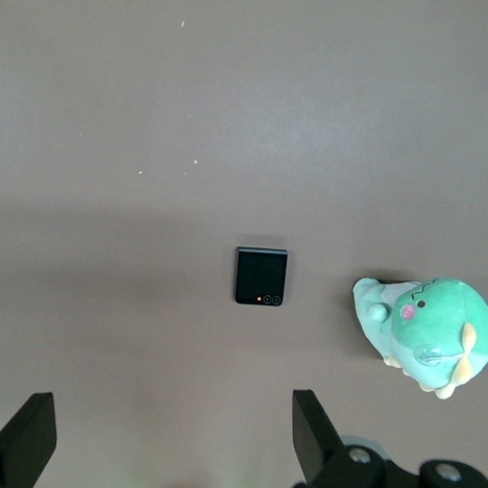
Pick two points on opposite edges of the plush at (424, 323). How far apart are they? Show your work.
True span ≈ 12.5 cm
Edge pixels: (424, 282), (424, 390)
Span in pixels = 390 − 282 = 108 px
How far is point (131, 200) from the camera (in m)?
0.582
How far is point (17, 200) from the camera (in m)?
0.591
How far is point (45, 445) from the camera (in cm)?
14.3
